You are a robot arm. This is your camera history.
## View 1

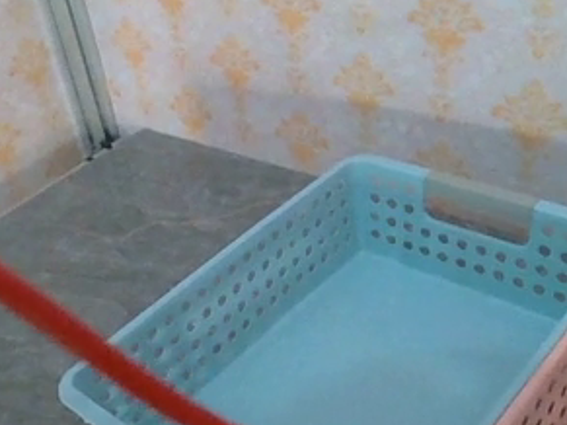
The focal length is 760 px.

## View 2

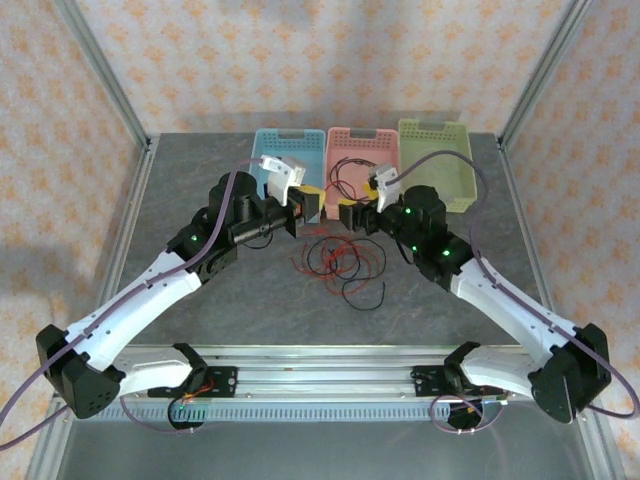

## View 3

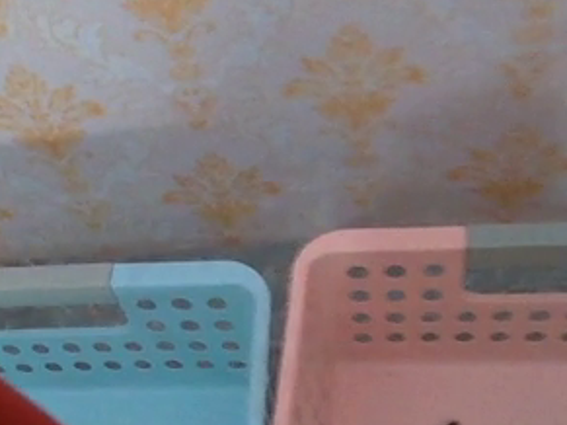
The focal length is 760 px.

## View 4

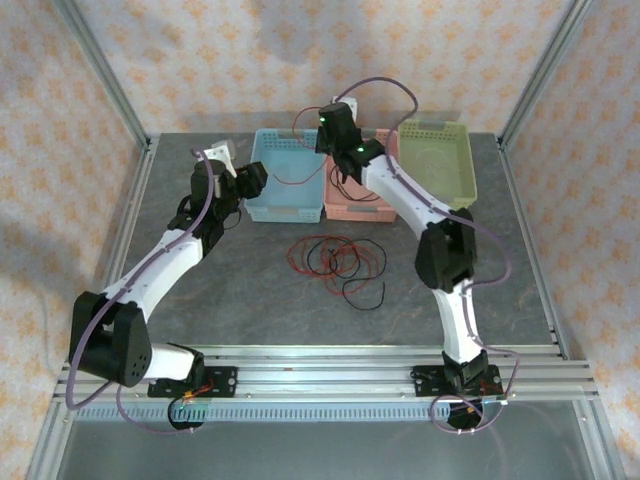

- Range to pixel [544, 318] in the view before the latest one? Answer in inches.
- ~12.6 inches
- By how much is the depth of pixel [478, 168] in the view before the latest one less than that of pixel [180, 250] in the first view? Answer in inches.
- 11.0 inches
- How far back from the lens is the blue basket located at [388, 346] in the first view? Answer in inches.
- ~20.5 inches
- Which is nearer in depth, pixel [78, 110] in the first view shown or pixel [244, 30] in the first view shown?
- pixel [244, 30] in the first view shown
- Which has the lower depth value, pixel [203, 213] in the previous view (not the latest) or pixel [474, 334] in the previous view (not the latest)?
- pixel [474, 334] in the previous view (not the latest)
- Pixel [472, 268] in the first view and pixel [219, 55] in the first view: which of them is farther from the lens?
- pixel [219, 55] in the first view
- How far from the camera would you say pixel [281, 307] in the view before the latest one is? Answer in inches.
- ~15.1 inches
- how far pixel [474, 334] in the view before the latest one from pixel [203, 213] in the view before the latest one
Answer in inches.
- ~6.0 inches
